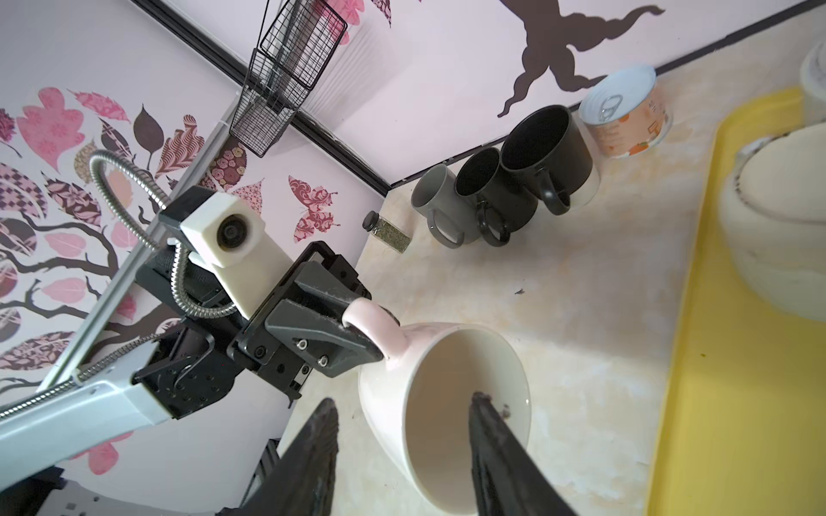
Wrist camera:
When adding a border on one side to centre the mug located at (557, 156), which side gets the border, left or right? right
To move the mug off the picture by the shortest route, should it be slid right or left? right
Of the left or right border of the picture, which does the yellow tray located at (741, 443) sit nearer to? right
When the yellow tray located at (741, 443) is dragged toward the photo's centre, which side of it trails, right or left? right
